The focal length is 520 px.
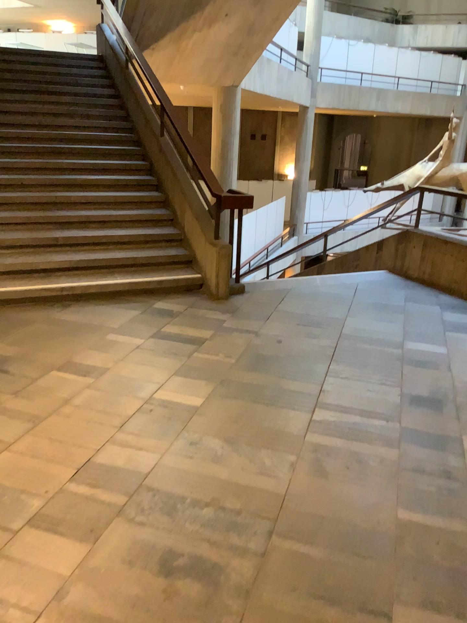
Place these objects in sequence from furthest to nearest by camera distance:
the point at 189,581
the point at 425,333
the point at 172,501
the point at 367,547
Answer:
the point at 425,333 → the point at 172,501 → the point at 367,547 → the point at 189,581

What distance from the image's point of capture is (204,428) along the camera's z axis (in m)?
2.68

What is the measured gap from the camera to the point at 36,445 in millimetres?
2471

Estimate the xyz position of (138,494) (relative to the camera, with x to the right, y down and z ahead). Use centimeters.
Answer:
(-39, 80, 218)

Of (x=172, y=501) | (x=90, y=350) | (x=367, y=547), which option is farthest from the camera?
(x=90, y=350)

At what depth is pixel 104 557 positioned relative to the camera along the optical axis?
1851 millimetres

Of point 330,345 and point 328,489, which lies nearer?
point 328,489

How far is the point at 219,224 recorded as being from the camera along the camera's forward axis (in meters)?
4.70

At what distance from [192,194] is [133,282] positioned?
1005mm

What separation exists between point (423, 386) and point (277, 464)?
1.29 m

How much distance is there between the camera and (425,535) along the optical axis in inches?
79.6

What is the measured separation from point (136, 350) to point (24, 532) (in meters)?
1.72

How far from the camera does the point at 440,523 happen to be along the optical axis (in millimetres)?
2090

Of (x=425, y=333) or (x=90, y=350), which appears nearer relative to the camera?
(x=90, y=350)

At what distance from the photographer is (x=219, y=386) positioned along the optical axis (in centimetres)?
312

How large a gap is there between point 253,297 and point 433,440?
2373 mm

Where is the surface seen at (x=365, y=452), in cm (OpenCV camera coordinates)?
(65, 72, 253)

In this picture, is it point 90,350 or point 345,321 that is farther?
point 345,321

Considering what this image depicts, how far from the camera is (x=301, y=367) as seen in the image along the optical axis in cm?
344

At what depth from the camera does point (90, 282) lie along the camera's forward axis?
4.52m

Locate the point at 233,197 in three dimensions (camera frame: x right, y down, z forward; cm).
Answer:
(1, -93, 449)

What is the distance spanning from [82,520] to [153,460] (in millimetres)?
461

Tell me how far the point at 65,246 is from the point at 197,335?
1.80 m
